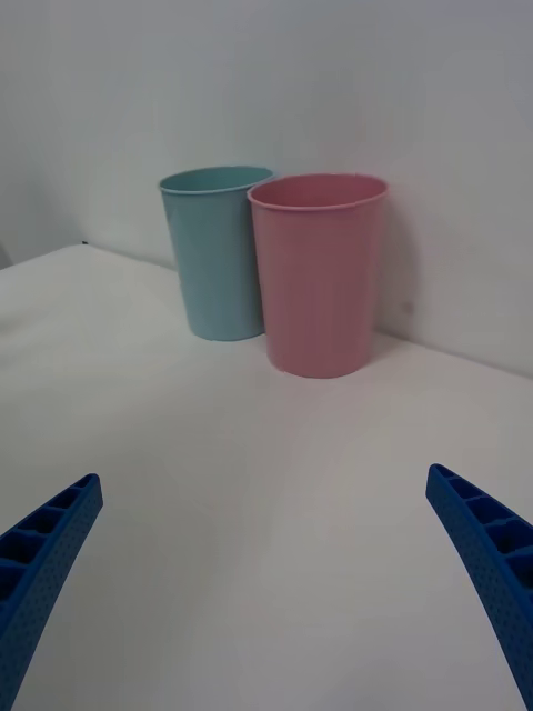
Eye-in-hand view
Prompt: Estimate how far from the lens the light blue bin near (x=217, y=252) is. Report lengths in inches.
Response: It's roughly 22.8 in from the lens.

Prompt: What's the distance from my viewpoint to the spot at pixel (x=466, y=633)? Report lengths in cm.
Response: Roughly 30.5 cm from the viewpoint.

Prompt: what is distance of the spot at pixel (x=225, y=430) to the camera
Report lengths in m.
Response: Estimated at 0.498 m.

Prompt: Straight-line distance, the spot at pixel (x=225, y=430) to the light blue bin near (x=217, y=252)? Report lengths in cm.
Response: Just about 23.7 cm.

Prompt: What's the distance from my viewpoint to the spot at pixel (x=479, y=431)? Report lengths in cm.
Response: Depth: 46.8 cm.

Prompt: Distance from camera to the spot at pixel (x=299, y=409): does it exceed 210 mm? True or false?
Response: true

